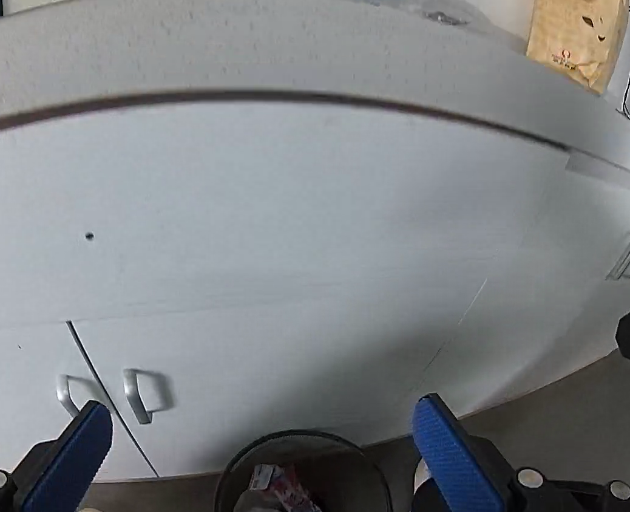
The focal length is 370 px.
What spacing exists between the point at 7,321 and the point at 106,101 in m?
0.19

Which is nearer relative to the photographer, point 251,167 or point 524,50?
point 251,167

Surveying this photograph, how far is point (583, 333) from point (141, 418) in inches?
35.51

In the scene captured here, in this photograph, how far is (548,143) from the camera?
0.768 feet

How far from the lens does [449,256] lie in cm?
29.8

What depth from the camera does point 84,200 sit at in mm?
168

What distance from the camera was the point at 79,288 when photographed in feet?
0.68

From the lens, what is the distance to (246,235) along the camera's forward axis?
0.22m

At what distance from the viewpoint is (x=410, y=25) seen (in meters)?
0.15

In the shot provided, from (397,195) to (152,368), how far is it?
10.13 inches

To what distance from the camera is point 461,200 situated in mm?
251

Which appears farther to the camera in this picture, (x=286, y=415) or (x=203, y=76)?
(x=286, y=415)

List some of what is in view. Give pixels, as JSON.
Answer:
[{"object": "black mesh waste bin", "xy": [369, 488]}, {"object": "tan paper bag", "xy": [572, 20]}]

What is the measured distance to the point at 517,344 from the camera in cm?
55.8

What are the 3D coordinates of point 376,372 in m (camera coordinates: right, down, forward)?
(0.078, 0.140, 0.439)

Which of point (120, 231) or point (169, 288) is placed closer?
point (120, 231)

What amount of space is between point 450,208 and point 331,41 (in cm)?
14.9

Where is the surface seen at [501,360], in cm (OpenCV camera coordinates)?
(33.4, 17.2, 58.5)
